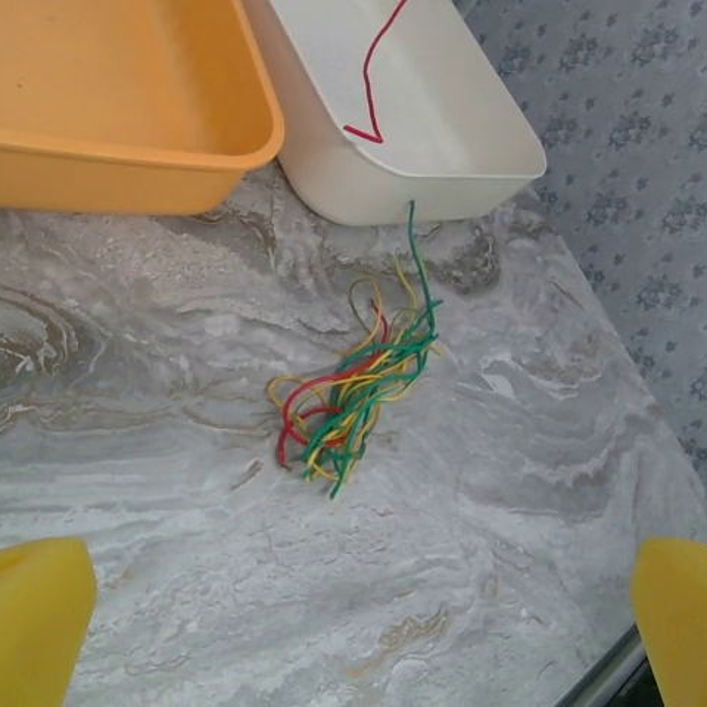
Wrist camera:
### Quick one: gripper-relative move to the orange tray near (131, 106), all three components?
[a] 0.15 m right, then 0.06 m down, then 0.34 m forward
[b] 0.15 m right, then 0.06 m up, then 0.34 m forward
[c] 0.15 m left, then 0.06 m down, then 0.34 m forward
[d] 0.15 m left, then 0.06 m up, then 0.34 m forward
d

